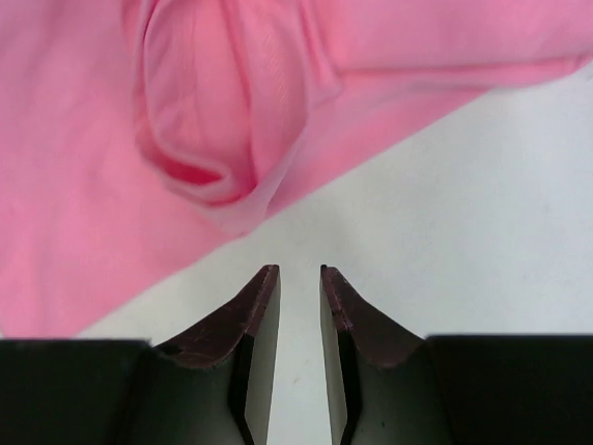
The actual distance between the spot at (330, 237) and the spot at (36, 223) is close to 15.7 centimetres.
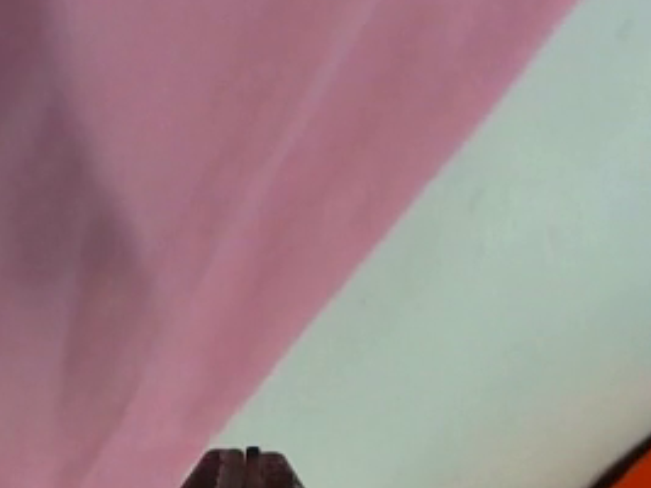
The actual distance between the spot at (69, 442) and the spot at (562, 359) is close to 18.2 centimetres.
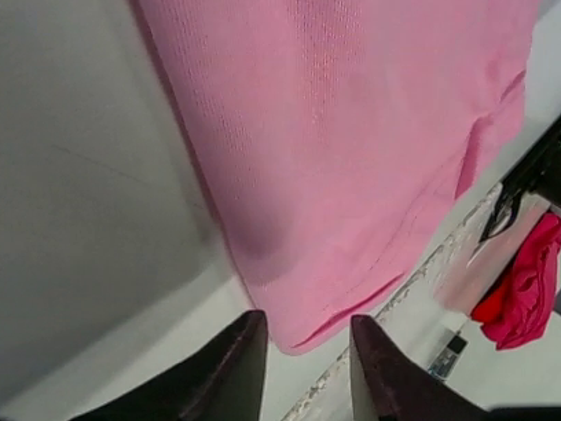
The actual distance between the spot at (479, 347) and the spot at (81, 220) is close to 252.0 centimetres.
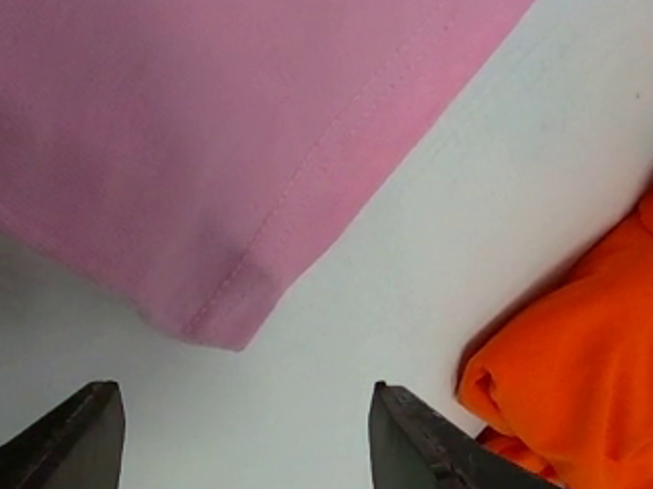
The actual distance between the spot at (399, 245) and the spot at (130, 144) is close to 10.4 centimetres.
